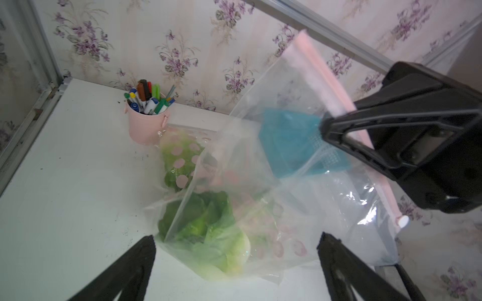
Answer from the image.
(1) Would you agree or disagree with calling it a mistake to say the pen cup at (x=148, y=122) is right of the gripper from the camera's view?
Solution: Agree.
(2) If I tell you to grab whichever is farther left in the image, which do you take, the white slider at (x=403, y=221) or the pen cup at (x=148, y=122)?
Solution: The pen cup.
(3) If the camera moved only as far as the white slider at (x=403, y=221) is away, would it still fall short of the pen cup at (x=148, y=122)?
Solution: Yes.
